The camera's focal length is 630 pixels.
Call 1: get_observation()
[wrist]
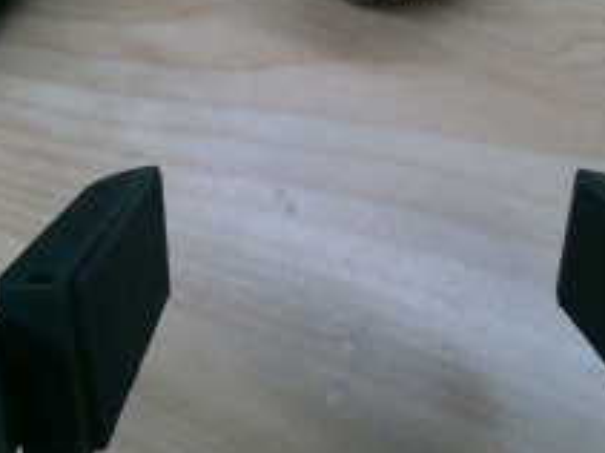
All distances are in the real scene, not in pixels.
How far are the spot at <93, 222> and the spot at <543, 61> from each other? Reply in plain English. approx 0.131 m
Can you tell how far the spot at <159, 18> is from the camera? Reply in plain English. The spot at <159, 18> sits about 0.172 m away.
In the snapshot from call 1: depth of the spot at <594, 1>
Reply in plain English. It's 0.171 m away.
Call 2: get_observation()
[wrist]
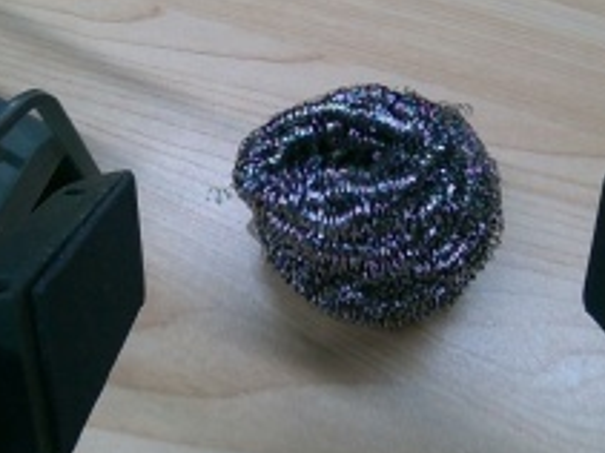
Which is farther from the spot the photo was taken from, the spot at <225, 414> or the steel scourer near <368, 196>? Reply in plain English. It would be the spot at <225, 414>.
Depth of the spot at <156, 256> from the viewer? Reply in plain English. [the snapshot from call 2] I'd say 0.184 m.
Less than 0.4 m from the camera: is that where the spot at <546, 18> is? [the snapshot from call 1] Yes.
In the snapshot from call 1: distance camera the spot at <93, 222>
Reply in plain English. Approximately 0.078 m.
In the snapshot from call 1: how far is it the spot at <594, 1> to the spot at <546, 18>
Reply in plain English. Close to 0.017 m.
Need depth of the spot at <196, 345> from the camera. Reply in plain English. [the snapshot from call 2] Roughly 0.172 m from the viewpoint.
